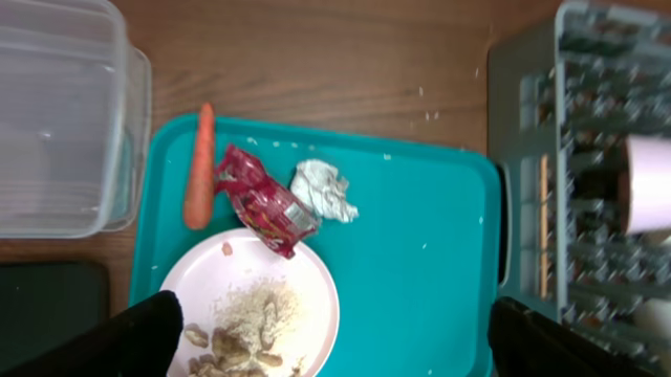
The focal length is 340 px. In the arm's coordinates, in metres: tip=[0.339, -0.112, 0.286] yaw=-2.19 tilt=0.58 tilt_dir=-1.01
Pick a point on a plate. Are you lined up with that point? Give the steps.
Plate: at (211, 273)
Going straight down, the gripper lands at: (274, 241)
Offset right in the image ≈ -0.062 m
Offset up in the image ≈ -0.038 m
Image right, in the arm's axes = (cos(yaw), sin(yaw)) = (cos(-2.19), sin(-2.19)) = (-0.580, -0.814)
Image up, in the arm's axes = (-sin(yaw), cos(yaw)) = (0.814, -0.580)
Move = offset right × image right + offset up × image up = -0.062 × (-0.580, -0.814) + (-0.038) × (0.814, -0.580) = (0.005, 0.073) m
Target = tip + move = (0.339, -0.112) + (0.005, 0.073) = (0.344, -0.039) m
Length of the move = √(0.005² + 0.073²) = 0.073 m
Lined up (within 0.02 m)? 0.073 ≥ 0.02, so no
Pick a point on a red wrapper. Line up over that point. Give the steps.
Red wrapper: at (271, 211)
Going straight down, the gripper lands at: (274, 241)
Offset right in the image ≈ -0.002 m
Offset up in the image ≈ 0.029 m
Image right, in the arm's axes = (cos(yaw), sin(yaw)) = (cos(-2.19), sin(-2.19)) = (-0.580, -0.814)
Image up, in the arm's axes = (-sin(yaw), cos(yaw)) = (0.814, -0.580)
Move = offset right × image right + offset up × image up = -0.002 × (-0.580, -0.814) + 0.029 × (0.814, -0.580) = (0.025, -0.015) m
Target = tip + move = (0.339, -0.112) + (0.025, -0.015) = (0.364, -0.127) m
Length of the move = √(0.025² + (-0.015)²) = 0.029 m
Lined up before the move (within 0.02 m)? 0.029 ≥ 0.02, so no
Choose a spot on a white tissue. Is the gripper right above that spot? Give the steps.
White tissue: at (318, 187)
Going straight down, the gripper lands at: (274, 241)
Offset right in the image ≈ 0.044 m
Offset up in the image ≈ 0.054 m
Image right, in the arm's axes = (cos(yaw), sin(yaw)) = (cos(-2.19), sin(-2.19)) = (-0.580, -0.814)
Image up, in the arm's axes = (-sin(yaw), cos(yaw)) = (0.814, -0.580)
Move = offset right × image right + offset up × image up = 0.044 × (-0.580, -0.814) + 0.054 × (0.814, -0.580) = (0.018, -0.067) m
Target = tip + move = (0.339, -0.112) + (0.018, -0.067) = (0.357, -0.179) m
Length of the move = √(0.018² + (-0.067)²) = 0.069 m
Lined up (within 0.02 m)? 0.069 ≥ 0.02, so no
